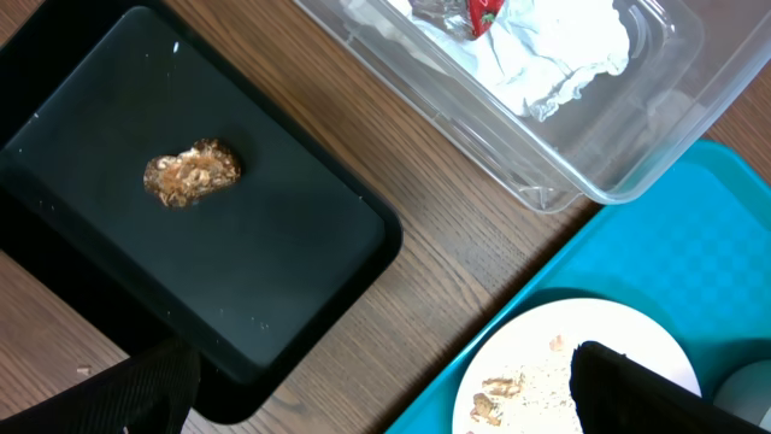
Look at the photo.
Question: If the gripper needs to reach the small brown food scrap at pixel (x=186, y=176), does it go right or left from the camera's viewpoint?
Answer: left

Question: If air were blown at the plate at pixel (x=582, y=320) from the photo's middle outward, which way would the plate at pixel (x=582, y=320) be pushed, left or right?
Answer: right

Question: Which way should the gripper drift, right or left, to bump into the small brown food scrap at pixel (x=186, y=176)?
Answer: left

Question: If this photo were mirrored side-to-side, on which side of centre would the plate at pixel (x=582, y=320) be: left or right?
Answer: left

